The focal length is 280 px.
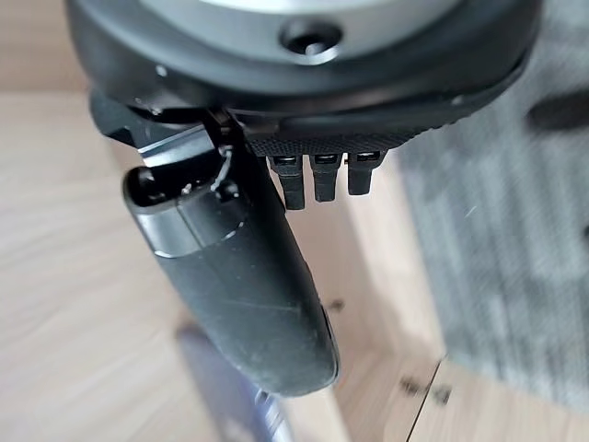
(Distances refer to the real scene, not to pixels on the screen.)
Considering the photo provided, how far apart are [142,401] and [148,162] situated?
564mm

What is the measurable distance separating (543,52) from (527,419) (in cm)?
67.1

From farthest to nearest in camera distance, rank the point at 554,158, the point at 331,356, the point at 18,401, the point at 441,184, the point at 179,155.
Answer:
1. the point at 441,184
2. the point at 554,158
3. the point at 18,401
4. the point at 331,356
5. the point at 179,155

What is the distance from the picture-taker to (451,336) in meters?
0.69

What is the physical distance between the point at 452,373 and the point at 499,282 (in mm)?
248

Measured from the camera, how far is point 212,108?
2.07 inches

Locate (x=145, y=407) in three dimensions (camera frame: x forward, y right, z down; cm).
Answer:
(47.9, -25.4, 30.4)

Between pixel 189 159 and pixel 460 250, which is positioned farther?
pixel 460 250

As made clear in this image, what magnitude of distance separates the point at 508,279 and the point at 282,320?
67.4 cm

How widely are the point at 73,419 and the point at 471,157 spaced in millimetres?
815

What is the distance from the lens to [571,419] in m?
0.53

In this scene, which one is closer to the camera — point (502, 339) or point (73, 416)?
point (73, 416)

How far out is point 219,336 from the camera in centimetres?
8.2

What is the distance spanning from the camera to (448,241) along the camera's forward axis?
2.042 ft

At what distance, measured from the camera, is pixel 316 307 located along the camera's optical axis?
93 millimetres

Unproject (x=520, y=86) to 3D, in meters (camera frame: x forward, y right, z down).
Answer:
(0.467, 0.384, -0.245)

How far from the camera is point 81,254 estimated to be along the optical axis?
43.9 cm

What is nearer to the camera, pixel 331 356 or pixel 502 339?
pixel 331 356

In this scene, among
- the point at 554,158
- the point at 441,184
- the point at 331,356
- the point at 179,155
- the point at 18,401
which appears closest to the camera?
the point at 179,155

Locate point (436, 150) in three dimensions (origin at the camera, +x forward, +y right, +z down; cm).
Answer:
(57.7, 29.7, -16.7)

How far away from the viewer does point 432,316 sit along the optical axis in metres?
0.67

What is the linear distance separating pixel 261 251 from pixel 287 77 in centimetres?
4.0

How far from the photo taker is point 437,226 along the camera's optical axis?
24.58 inches
